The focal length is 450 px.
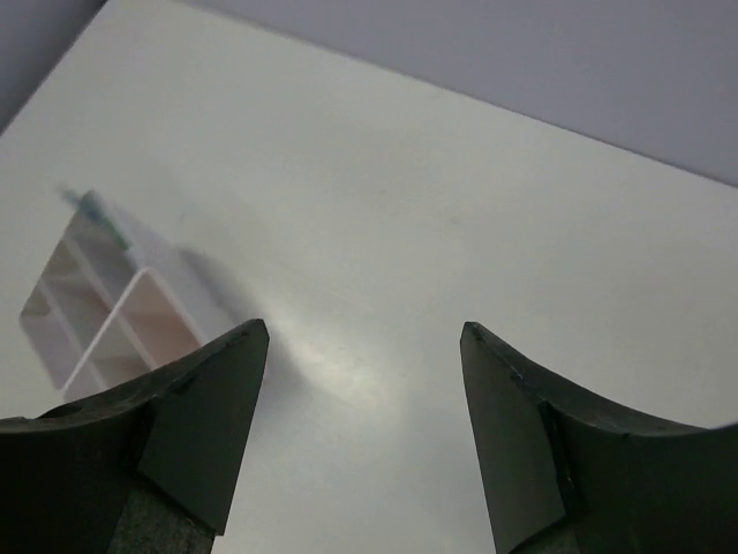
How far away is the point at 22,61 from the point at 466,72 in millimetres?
598

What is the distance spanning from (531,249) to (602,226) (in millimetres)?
73

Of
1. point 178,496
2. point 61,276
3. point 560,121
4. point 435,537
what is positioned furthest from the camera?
point 560,121

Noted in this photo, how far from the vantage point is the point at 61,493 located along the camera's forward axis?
5.7cm

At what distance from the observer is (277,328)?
452 millimetres

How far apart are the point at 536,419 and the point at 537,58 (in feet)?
1.39

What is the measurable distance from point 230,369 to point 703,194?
0.49m

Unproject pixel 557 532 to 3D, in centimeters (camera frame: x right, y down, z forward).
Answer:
(2.9, 4.2, 7.2)

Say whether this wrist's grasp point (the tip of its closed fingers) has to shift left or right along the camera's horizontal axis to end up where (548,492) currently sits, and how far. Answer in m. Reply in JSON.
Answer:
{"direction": "right", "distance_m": 0.032}

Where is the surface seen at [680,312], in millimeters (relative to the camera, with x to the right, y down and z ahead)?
(274, 35, 407)

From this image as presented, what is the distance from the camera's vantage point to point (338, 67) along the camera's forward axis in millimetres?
534

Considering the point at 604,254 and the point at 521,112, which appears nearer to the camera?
the point at 604,254

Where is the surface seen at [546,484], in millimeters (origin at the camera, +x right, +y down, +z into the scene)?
(27, 34, 72)

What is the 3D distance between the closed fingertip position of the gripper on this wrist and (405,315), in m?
0.29

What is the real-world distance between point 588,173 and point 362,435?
13.38 inches

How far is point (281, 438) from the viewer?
0.42 metres

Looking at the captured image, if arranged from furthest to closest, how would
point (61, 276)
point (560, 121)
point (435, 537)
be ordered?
point (560, 121) → point (61, 276) → point (435, 537)

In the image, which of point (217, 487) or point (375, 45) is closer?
point (217, 487)

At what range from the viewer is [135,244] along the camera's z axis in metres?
0.39

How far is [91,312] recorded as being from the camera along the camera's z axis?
1.430ft

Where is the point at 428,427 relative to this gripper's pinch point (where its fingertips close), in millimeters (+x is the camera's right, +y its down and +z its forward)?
(50, 119, 258)

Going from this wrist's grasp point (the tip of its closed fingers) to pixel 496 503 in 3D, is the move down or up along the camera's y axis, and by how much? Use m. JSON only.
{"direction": "down", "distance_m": 0.033}

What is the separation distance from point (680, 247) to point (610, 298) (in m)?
0.09

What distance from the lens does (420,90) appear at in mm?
510

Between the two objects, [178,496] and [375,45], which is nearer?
[178,496]

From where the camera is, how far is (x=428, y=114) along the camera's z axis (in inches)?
19.67

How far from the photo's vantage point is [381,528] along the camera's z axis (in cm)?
38.9
